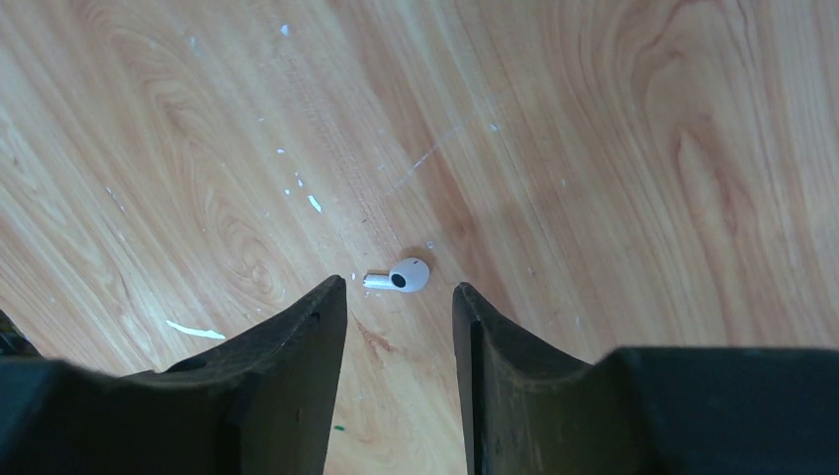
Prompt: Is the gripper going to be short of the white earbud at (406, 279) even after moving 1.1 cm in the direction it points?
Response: yep

